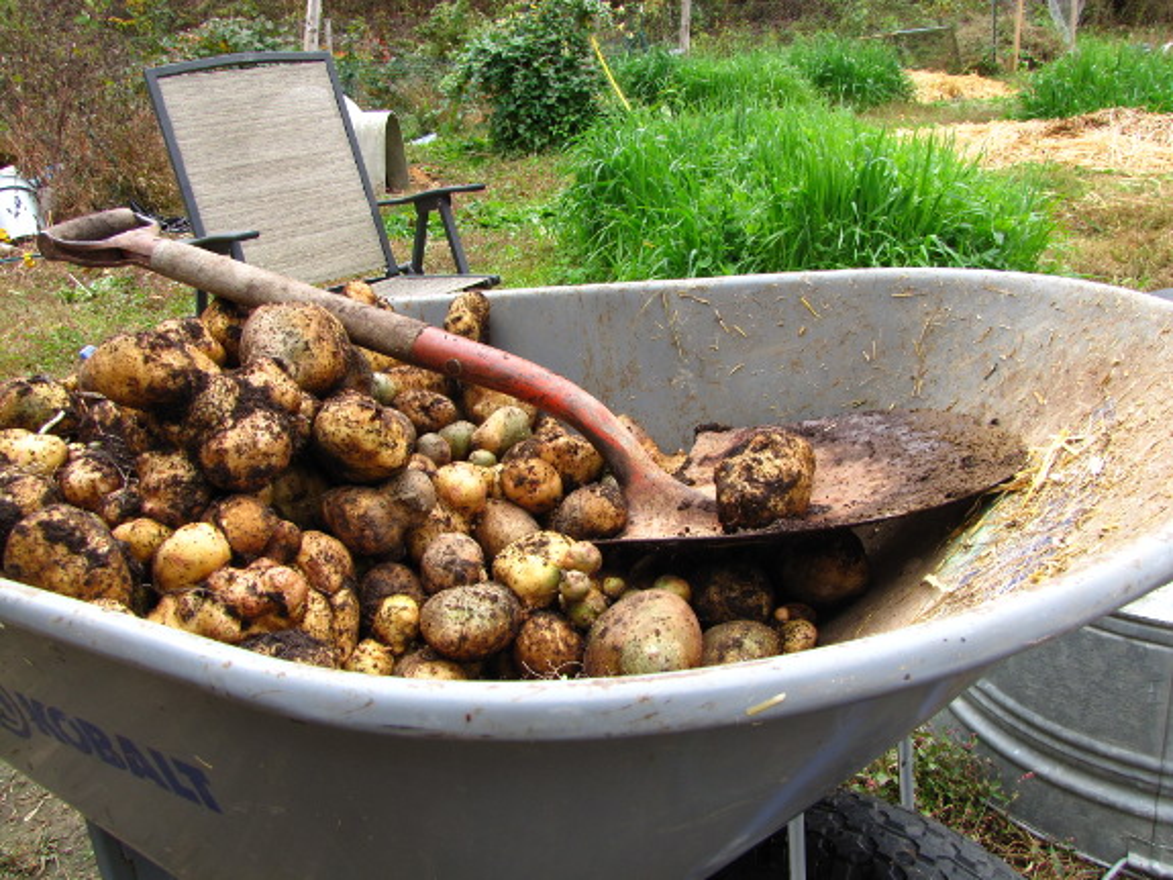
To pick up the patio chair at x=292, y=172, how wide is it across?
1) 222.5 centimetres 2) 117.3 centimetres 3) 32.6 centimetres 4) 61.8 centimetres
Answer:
4
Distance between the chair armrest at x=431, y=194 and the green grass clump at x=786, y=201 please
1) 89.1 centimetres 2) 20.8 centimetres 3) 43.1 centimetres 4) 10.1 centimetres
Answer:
1
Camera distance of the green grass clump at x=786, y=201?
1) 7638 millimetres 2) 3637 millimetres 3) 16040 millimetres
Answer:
2
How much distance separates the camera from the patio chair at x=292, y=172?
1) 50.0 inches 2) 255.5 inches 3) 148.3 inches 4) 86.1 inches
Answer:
3
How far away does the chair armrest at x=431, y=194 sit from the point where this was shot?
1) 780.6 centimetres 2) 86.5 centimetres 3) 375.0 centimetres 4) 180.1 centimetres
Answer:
3
